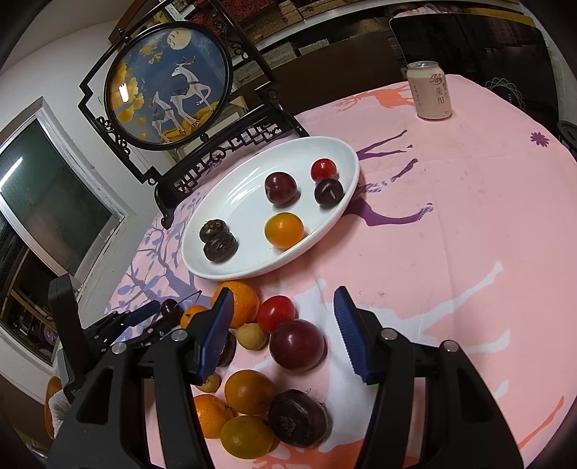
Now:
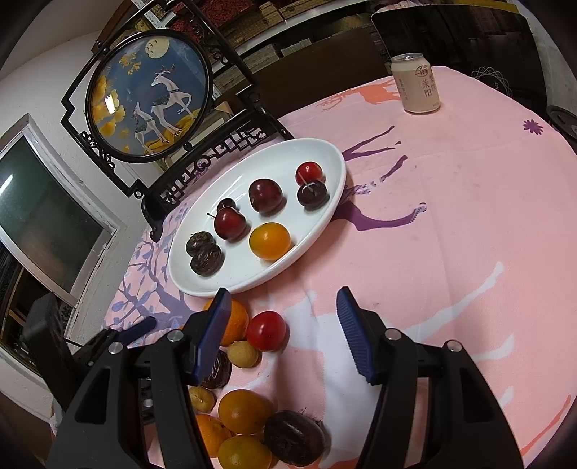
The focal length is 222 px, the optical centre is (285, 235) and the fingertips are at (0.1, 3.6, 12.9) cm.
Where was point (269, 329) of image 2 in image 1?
[279, 313]
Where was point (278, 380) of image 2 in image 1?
[285, 361]
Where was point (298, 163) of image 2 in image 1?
[314, 159]
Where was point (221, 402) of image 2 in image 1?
[227, 382]
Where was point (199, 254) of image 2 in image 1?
[213, 241]
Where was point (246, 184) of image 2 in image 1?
[261, 176]
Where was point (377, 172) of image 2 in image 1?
[388, 172]
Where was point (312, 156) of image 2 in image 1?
[327, 154]
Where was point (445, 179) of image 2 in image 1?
[452, 183]
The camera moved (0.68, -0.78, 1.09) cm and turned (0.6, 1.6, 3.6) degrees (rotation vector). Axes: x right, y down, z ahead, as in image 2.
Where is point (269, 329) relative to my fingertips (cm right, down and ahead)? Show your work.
Same point in image 1: (279, 313)
Lens distortion: too large to triangulate
Depth ≈ 15.1 cm
Right of the camera ≈ -1.2 cm
Down from the camera ≈ 6.8 cm
Offset = (right, down, depth) - fingertips = (-1.2, 6.8, 15.1) - (0.1, 3.6, 12.9) = (-1.3, 3.2, 2.2) cm
Would the fingertips close on that exact spot? no
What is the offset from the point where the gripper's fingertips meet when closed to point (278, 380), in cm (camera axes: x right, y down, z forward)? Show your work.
Same point in image 1: (285, 361)
Lens distortion: too large to triangulate
Depth ≈ 14.2 cm
Right of the camera ≈ -0.6 cm
Down from the camera ≈ 10.9 cm
Offset = (right, down, depth) - fingertips = (-0.6, 10.9, 14.2) - (0.1, 3.6, 12.9) = (-0.7, 7.3, 1.3) cm
Would the fingertips close on that exact spot? no
